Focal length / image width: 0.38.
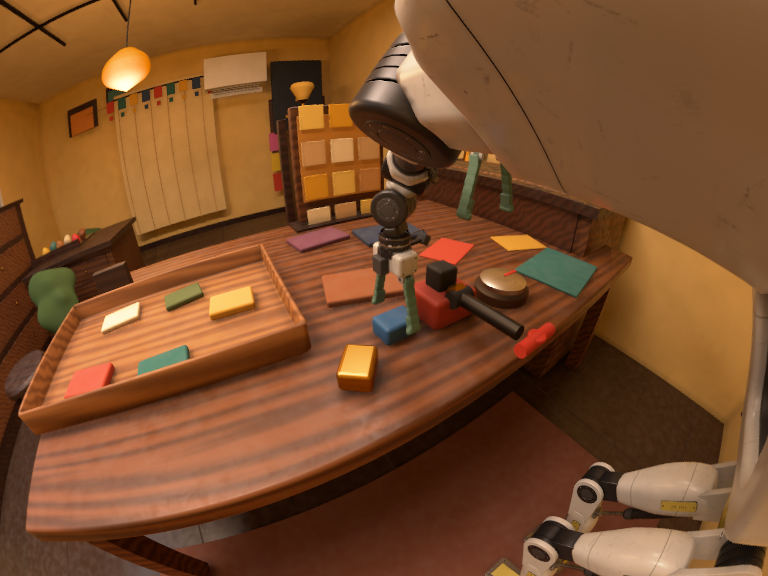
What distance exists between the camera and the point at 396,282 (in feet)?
2.827

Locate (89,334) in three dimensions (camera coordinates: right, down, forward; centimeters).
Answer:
(-101.6, 16.0, 62.3)

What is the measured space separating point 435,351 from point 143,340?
0.807 metres

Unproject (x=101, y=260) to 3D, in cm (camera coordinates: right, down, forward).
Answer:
(-246.2, -24.0, 167.0)

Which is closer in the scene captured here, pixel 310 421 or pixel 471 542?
pixel 310 421

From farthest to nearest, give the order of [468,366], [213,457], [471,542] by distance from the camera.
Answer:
[471,542], [468,366], [213,457]

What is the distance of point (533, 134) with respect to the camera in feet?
0.322

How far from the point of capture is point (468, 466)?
1.040m

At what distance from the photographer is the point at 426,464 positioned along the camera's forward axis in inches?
42.03

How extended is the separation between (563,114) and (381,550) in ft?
3.961

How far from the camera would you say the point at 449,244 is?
3.789 ft

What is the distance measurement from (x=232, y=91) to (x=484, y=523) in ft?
16.528

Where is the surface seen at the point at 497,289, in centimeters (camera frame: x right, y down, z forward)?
(31.3, 0.4, 75.9)

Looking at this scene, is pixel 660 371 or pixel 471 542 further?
pixel 660 371

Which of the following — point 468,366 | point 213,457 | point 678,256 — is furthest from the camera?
point 678,256

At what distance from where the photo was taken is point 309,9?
2432mm

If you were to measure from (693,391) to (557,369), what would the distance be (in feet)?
3.606

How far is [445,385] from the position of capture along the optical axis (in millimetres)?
544

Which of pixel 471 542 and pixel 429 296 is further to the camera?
pixel 471 542

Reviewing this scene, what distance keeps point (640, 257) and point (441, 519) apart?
1.808 meters

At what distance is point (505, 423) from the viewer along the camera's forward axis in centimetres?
121.3

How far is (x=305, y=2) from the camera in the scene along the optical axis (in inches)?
87.22

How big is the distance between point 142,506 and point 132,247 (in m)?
3.130
